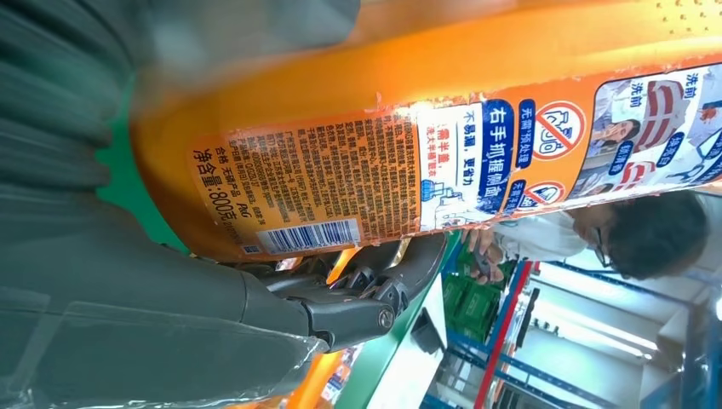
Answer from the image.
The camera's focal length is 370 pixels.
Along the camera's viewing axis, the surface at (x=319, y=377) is 16.9 inches out.
